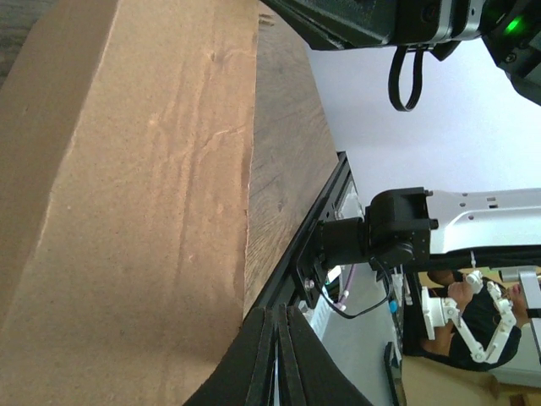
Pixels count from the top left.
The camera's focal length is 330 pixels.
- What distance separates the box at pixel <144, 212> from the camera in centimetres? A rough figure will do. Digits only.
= 9
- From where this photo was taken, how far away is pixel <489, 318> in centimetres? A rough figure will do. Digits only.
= 129
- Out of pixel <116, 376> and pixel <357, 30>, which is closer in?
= pixel <116, 376>
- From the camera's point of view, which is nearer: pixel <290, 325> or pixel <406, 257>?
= pixel <290, 325>
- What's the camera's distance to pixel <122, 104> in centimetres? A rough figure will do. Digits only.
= 9
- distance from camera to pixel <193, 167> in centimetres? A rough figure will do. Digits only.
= 10
